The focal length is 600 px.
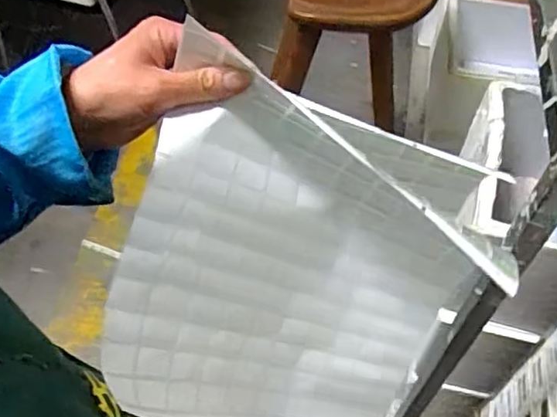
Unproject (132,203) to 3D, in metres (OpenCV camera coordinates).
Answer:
(-0.415, -0.013, 1.734)

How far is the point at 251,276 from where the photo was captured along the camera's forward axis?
1.443ft

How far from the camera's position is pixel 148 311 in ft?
1.299

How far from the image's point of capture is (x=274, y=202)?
0.442 metres

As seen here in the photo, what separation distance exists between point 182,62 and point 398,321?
0.277 meters

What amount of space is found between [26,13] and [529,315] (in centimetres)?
154.2

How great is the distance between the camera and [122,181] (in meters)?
1.725

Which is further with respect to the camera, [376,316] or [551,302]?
[551,302]

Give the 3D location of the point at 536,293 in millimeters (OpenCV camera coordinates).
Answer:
(366, 121, 844)

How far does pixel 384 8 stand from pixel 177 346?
84.2cm

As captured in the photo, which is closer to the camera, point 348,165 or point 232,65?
point 232,65

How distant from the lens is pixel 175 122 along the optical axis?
40.3 centimetres

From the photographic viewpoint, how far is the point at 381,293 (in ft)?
1.649

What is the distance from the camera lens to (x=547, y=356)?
0.748 metres

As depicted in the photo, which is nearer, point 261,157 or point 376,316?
point 261,157

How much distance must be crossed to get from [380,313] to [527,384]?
0.415 meters

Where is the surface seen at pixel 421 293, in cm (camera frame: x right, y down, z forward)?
(12.3, 7.4, 51.6)

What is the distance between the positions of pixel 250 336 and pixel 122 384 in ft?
0.352

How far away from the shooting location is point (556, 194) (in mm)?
585

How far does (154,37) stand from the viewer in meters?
0.411

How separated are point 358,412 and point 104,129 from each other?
0.315 metres

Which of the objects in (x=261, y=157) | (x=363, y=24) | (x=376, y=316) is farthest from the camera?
(x=363, y=24)

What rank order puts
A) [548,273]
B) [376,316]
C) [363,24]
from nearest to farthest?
[376,316]
[548,273]
[363,24]
